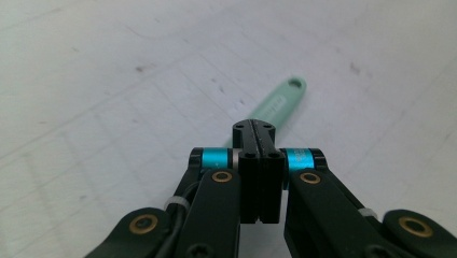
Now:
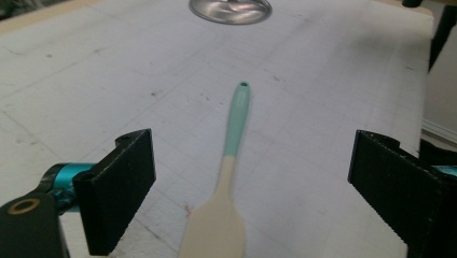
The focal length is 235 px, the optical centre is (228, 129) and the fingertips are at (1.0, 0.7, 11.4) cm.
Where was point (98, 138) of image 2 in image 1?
[32, 130]
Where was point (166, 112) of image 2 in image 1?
[146, 103]
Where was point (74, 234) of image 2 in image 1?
out of view
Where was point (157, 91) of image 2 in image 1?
[148, 65]
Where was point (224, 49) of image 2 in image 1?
[274, 8]
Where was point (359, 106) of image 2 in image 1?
out of view
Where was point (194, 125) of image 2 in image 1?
[182, 136]
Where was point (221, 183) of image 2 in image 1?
out of view
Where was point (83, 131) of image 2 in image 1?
[17, 116]
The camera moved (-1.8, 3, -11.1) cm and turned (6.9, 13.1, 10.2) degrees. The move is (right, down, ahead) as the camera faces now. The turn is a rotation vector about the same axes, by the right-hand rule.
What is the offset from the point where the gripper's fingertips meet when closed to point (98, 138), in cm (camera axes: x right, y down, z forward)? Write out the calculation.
Same point in image 1: (32, 130)
Lens distortion: small
With the camera's turn undone = (32, 130) rotated by (-6.9, -13.1, -10.2) degrees = (-81, 214)
Disparity in x = -81 - 98 = -179 px
Pixels from centre = -81 - 228 = -309 px
Depth = (focal length × move right - pixels from centre × move ahead) / disparity = (235 × (-1.8) - (-309) × (-11.1)) / (-179) = (-423 - 3429.9) / (-179) = -3852.9 / (-179) = 21.5 cm
Right of the camera = (x - centre x) × depth / focal length = (98 - 228) × 21.5 / 235 = -11.9 cm
Down from the camera = (y - centre y) × depth / focal length = (138 - 129) × 21.5 / 235 = 0.8 cm
Offset = (right, down, depth) - fingertips = (-11.9, 0.8, 21.5) - (1.0, 0.7, 11.4) = (-12.9, 0.1, 10.1) cm
Would the fingertips close on that exact spot? no
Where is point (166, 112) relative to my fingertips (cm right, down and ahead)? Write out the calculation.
Same point in image 1: (146, 103)
Lens distortion: small
With the camera's turn undone = (146, 103) rotated by (-6.9, -13.1, -10.2) degrees = (79, 152)
Disparity in x = 79 - 166 = -87 px
Pixels from centre = 79 - 228 = -149 px
Depth = (focal length × move right - pixels from centre × move ahead) / disparity = (235 × (-1.8) - (-149) × (-11.1)) / (-87) = (-423 - 1653.9) / (-87) = -2076.9 / (-87) = 23.9 cm
Right of the camera = (x - centre x) × depth / focal length = (166 - 228) × 23.9 / 235 = -6.3 cm
Down from the camera = (y - centre y) × depth / focal length = (112 - 129) × 23.9 / 235 = -1.7 cm
Offset = (right, down, depth) - fingertips = (-6.3, -1.7, 23.9) - (1.0, 0.7, 11.4) = (-7.3, -2.4, 12.5) cm
Would the fingertips close on that exact spot? no
